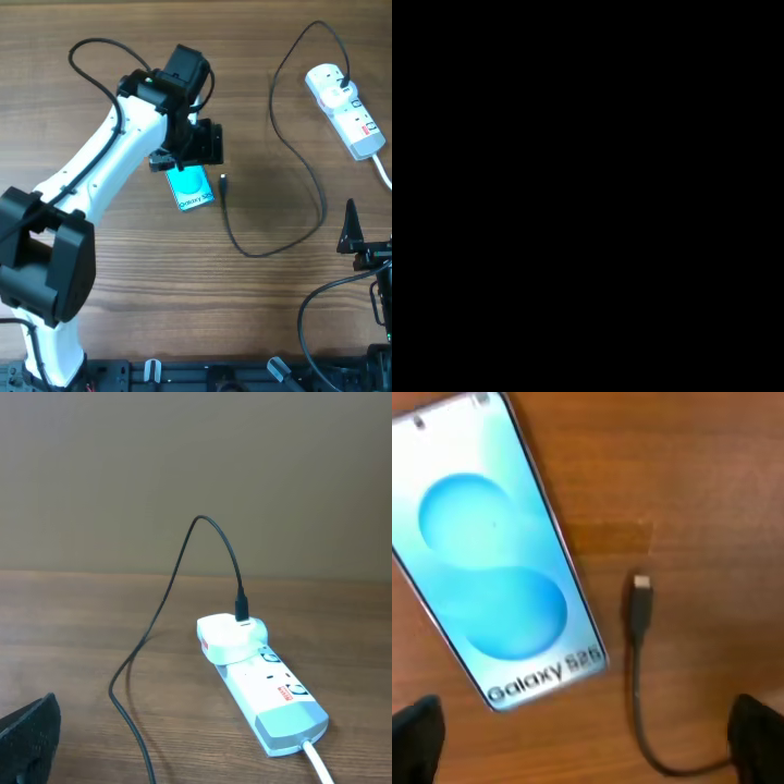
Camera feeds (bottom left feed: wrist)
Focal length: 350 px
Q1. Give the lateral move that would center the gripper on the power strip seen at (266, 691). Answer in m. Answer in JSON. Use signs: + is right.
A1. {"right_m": 0.034}

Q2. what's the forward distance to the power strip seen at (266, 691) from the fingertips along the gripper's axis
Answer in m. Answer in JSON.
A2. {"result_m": 0.194}

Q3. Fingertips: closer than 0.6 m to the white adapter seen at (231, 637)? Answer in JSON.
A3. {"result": true}

